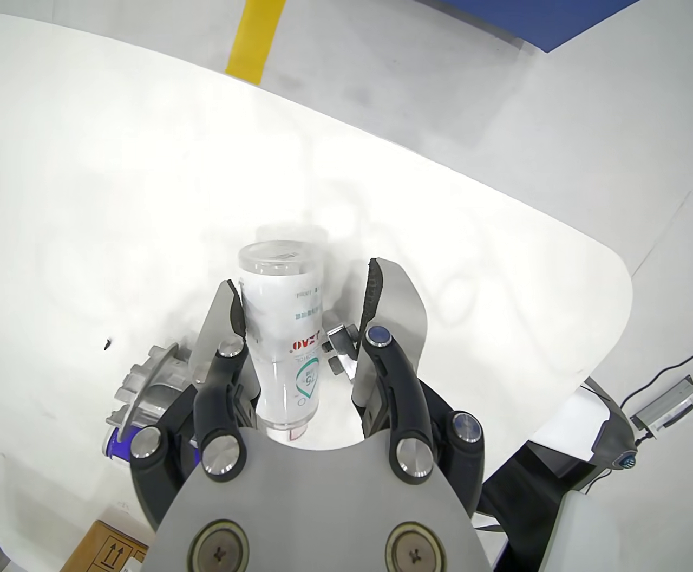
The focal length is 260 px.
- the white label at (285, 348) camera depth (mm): 111
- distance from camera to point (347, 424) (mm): 181
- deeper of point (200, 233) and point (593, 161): point (593, 161)
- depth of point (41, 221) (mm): 146
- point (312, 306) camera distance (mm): 112
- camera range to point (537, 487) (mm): 592
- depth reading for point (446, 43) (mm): 633
